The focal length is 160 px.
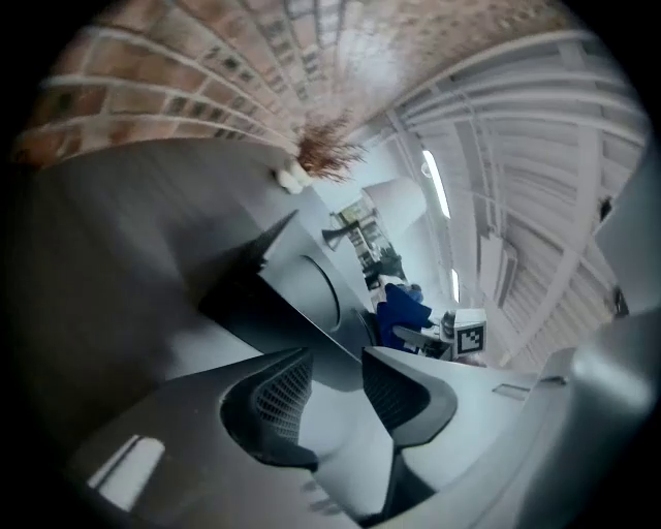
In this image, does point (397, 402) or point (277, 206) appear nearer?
point (397, 402)

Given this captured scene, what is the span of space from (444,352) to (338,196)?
3.62 meters

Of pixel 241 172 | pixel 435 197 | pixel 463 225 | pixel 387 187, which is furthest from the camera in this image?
pixel 435 197

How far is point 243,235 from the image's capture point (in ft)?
0.66

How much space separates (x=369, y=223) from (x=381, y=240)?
53.8 centimetres

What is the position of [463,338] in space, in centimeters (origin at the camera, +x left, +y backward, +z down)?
(-23.1, -21.7, 13.0)

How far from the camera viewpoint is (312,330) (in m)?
0.13

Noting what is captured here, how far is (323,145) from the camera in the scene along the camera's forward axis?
34.4 cm

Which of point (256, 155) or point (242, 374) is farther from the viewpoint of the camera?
point (256, 155)

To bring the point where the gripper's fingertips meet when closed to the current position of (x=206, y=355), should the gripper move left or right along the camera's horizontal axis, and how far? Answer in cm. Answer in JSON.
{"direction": "left", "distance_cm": 11.2}

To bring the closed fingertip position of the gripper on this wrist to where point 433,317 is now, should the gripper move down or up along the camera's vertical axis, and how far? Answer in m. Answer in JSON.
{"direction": "down", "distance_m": 0.064}

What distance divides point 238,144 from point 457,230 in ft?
12.51

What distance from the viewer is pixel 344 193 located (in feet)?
10.99

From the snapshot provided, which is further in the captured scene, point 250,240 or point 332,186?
point 332,186

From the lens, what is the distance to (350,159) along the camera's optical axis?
0.38 meters

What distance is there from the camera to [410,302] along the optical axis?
30.3 cm

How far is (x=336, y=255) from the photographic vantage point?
58.9 centimetres

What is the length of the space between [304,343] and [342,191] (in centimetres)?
364.7

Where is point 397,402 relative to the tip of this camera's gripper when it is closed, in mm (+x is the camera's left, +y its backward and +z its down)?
(-25, 48, 18)

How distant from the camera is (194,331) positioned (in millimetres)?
97

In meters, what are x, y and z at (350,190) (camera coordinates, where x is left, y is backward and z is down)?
(-0.377, -3.303, -1.701)

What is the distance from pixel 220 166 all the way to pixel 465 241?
378.2 centimetres

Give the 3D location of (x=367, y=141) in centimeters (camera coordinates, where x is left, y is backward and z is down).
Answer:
(-68.8, -268.7, -259.1)

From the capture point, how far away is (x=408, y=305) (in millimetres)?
305

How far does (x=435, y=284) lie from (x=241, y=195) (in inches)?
214.67

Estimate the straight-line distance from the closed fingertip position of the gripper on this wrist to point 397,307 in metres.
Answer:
0.25

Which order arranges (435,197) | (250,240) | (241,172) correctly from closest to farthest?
(250,240) < (241,172) < (435,197)
